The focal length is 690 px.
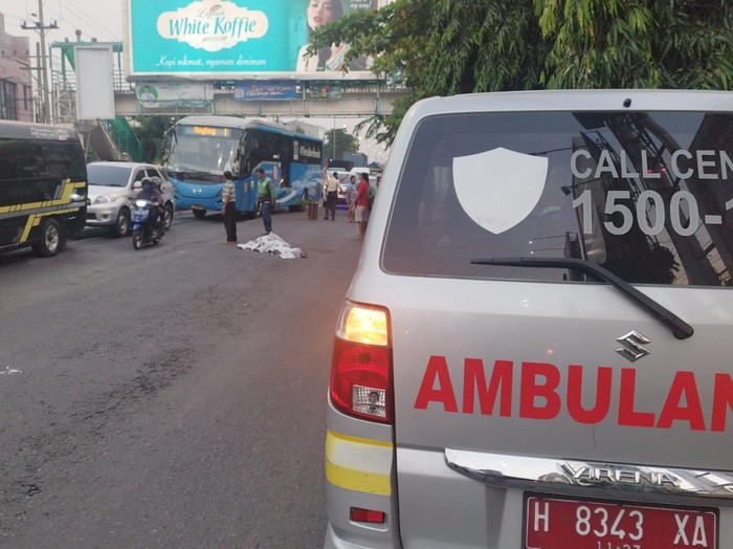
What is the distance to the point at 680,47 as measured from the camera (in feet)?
19.4

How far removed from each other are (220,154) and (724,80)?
17873 millimetres

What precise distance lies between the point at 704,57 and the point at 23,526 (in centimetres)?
608

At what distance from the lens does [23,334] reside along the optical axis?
6797 mm

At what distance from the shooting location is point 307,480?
12.2 ft

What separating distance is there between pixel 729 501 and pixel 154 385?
4.38 m

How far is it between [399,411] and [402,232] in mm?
548

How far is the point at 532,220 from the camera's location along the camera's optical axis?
2.06 metres

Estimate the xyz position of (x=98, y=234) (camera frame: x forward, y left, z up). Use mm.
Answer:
(16359, 6362, 959)

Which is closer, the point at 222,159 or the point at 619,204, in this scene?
the point at 619,204

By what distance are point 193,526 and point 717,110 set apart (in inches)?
108

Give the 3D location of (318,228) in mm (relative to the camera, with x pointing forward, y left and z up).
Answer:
(20406, 1413, 1351)

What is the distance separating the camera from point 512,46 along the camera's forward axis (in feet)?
25.4

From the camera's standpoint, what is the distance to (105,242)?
14.8 m

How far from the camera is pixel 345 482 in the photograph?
2061 mm

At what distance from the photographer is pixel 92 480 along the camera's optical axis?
3674 mm

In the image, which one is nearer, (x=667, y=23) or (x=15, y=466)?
(x=15, y=466)

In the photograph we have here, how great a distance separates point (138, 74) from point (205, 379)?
102 ft

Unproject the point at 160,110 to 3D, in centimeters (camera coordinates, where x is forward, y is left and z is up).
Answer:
(3466, 1037, 826)

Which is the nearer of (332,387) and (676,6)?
(332,387)

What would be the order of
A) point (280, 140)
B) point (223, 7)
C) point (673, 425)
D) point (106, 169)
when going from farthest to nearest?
point (223, 7) > point (280, 140) > point (106, 169) > point (673, 425)

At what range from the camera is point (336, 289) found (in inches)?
394

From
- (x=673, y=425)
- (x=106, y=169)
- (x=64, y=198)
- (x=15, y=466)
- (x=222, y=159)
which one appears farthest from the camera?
(x=222, y=159)
